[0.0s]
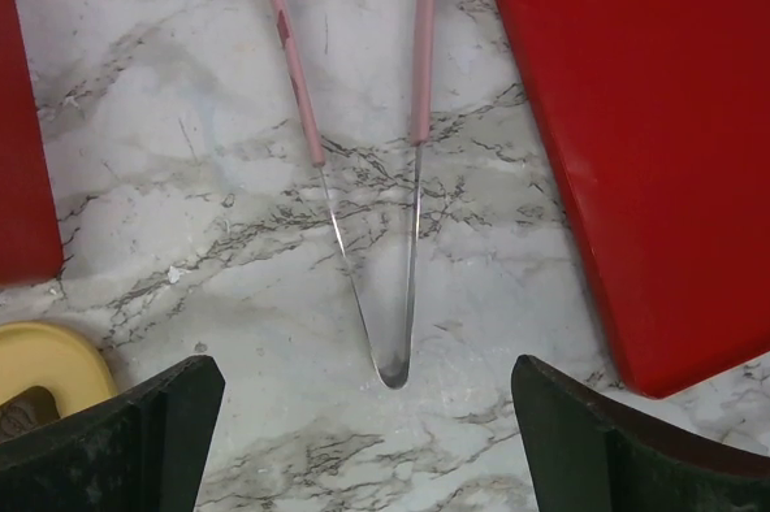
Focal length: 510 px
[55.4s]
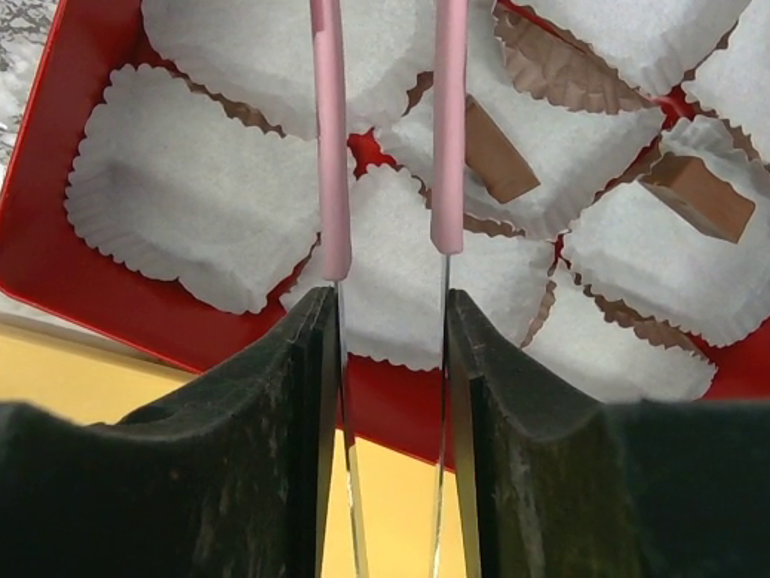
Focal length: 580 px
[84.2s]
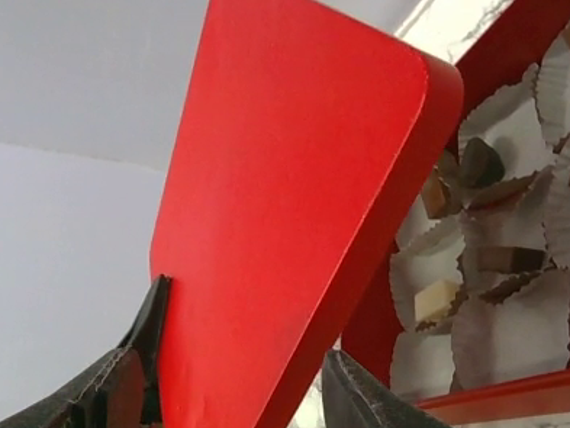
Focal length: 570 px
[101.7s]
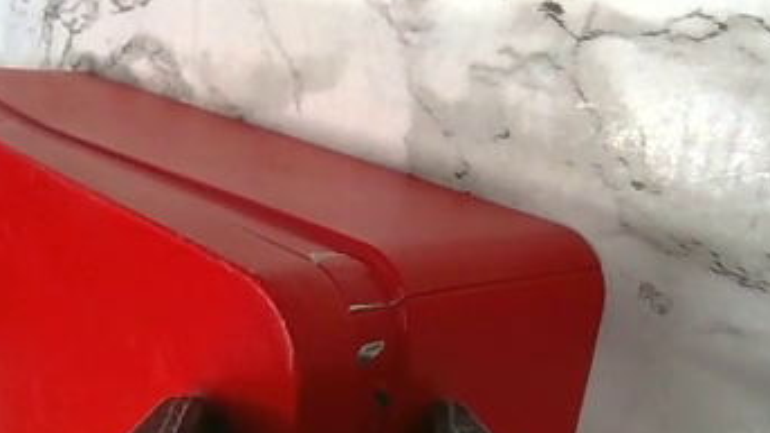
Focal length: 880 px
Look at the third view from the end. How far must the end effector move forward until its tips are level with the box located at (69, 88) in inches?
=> Approximately 1.9 inches.
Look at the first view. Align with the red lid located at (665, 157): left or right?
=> That's right.
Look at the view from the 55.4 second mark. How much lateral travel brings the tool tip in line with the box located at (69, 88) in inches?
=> Best guess: 3.4 inches left.
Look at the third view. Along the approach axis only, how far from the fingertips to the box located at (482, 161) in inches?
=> About 8.6 inches.
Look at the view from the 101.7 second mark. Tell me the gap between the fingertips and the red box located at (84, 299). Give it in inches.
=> It's 2.3 inches.
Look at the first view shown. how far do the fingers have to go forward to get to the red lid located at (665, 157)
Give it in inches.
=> 5.7 inches or so.
